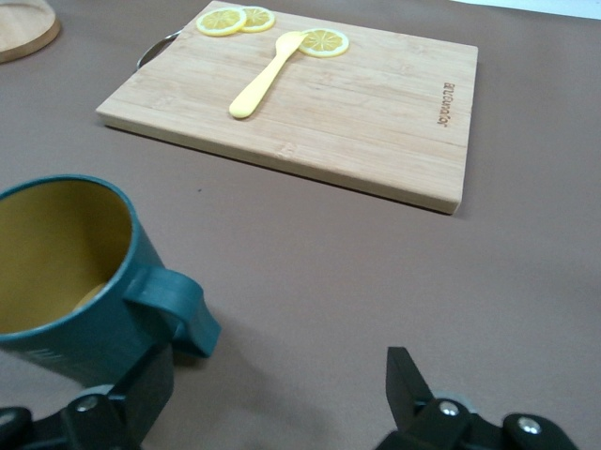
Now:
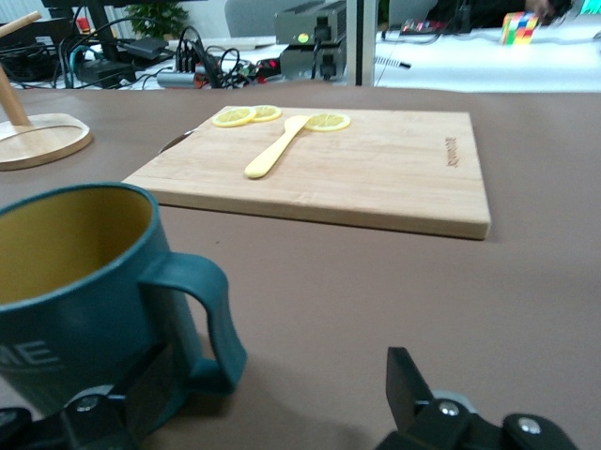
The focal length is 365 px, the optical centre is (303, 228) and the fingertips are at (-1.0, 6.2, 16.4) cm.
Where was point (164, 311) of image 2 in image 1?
[149, 313]
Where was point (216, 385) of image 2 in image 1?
[194, 350]
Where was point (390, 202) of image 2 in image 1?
[371, 165]
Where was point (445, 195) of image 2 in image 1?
[426, 163]
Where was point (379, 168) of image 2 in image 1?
[368, 118]
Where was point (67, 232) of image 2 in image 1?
[52, 225]
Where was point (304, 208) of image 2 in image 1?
[286, 162]
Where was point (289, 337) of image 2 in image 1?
[262, 301]
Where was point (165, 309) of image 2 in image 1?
[149, 312]
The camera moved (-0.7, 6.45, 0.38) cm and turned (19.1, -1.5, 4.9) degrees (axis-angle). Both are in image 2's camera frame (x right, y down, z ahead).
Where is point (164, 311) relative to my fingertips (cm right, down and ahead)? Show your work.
In image 1: (149, 313)
Lens distortion: small
Without the rotation = (149, 313) rotated by (-19.1, 1.5, -4.9) degrees = (152, 471)
Parallax in y = 471 - 311 = 160 px
Pixels from centre = 471 - 228 = 243 px
Depth = (focal length * move down - pixels from centre * move ahead) / parallax = (365 * 6.45 - 243 * 0.38) / 160 = (2354.25 - 92.34) / 160 = 2261.91 / 160 = 14.1 cm
Right of the camera = (x - centre x) * depth / focal length = (164 - 303) * 14.1 / 365 = -5.4 cm
Down from the camera = (y - centre y) * depth / focal length = (311 - 228) * 14.1 / 365 = 3.2 cm
Offset = (right, down, depth) - fingertips = (-5.4, 3.2, 14.1) - (-1.0, 6.2, 16.4) = (-4.4, -3.0, -2.3) cm
Would the fingertips close on that exact spot? no
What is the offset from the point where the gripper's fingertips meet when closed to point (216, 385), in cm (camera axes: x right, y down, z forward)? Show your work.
In image 1: (194, 350)
Lens distortion: small
Without the rotation = (194, 350) rotated by (-19.1, 1.5, -4.9) degrees = (202, 518)
Parallax in y = 518 - 385 = 133 px
Pixels from centre = 518 - 228 = 290 px
Depth = (focal length * move down - pixels from centre * move ahead) / parallax = (365 * 6.45 - 290 * 0.38) / 133 = (2354.25 - 110.2) / 133 = 2244.05 / 133 = 16.9 cm
Right of the camera = (x - centre x) * depth / focal length = (216 - 303) * 16.9 / 365 = -4.0 cm
Down from the camera = (y - centre y) * depth / focal length = (385 - 228) * 16.9 / 365 = 7.3 cm
Offset = (right, down, depth) - fingertips = (-4.0, 7.3, 16.9) - (-1.0, 6.2, 16.4) = (-3.0, 1.1, 0.5) cm
Would the fingertips close on that exact spot? maybe
